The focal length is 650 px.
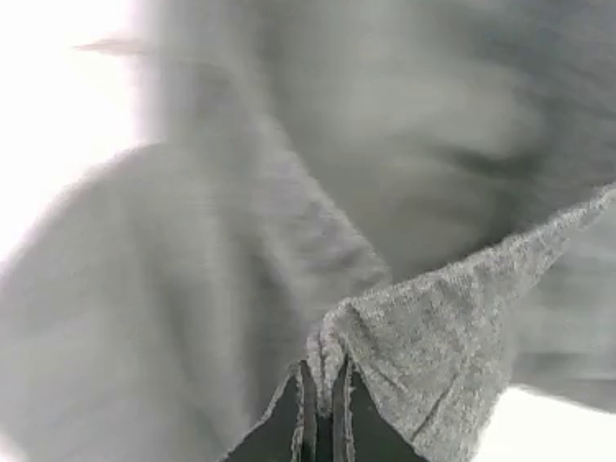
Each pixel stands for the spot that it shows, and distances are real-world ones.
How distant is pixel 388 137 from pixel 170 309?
105 millimetres

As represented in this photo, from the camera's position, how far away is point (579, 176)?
22.4 cm

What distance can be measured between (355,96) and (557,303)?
0.100m

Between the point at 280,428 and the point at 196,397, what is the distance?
151 millimetres

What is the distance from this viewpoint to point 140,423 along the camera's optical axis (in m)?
0.251

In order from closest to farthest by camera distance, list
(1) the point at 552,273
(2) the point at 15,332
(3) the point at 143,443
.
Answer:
(1) the point at 552,273
(3) the point at 143,443
(2) the point at 15,332

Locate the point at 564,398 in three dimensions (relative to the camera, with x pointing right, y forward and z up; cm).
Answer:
(9.5, 23.0, -6.2)

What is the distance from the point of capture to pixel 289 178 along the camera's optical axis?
0.230m

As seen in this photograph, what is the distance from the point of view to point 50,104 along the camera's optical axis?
0.988 feet

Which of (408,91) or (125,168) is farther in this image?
(125,168)

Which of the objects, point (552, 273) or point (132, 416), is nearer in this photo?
point (552, 273)

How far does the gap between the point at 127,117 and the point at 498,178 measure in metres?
0.161

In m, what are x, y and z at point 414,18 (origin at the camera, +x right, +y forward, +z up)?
(0.037, 0.227, 0.072)

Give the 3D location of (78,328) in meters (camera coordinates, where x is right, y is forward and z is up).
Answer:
(-0.094, 0.265, -0.040)

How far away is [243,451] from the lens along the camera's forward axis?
91 mm

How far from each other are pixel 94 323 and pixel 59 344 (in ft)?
0.061

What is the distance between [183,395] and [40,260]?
86mm

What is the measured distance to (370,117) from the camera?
22.8 cm

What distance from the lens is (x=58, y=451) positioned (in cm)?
26.3

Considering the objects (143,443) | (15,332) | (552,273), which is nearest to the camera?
(552,273)

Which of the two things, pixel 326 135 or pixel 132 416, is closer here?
pixel 326 135

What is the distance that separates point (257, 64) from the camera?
0.235 metres

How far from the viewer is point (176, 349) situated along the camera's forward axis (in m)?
0.247
